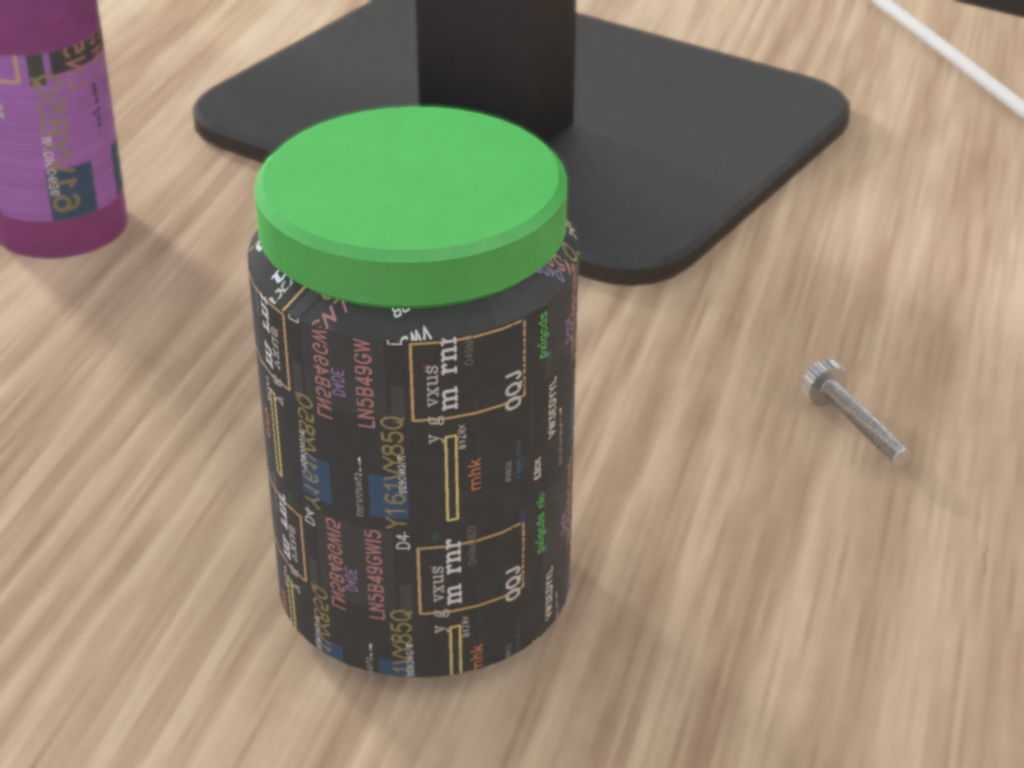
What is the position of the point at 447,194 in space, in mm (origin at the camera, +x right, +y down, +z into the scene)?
(-15, -43, 408)

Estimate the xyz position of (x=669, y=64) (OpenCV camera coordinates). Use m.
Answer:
(0.064, -0.130, 0.735)

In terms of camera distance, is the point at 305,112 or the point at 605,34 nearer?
the point at 305,112

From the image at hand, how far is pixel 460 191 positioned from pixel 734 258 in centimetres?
23.9

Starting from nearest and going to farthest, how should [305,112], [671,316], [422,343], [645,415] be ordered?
1. [422,343]
2. [645,415]
3. [671,316]
4. [305,112]

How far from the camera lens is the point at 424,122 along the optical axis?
0.437 m

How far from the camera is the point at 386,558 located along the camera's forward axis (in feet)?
1.419

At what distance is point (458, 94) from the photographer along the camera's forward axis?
2.245 feet

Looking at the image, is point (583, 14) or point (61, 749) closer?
point (61, 749)

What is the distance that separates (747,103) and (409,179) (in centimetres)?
32.1

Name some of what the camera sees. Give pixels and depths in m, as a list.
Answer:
- bolt (832, 390): 0.551 m

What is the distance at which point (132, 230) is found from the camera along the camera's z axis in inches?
25.43

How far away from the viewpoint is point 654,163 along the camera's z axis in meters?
0.666

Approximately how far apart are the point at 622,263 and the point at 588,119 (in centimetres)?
10.4

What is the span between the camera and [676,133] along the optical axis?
686 mm

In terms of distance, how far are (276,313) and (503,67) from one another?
280mm

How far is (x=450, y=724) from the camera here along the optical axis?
1.475 ft

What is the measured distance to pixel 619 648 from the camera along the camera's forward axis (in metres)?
0.472
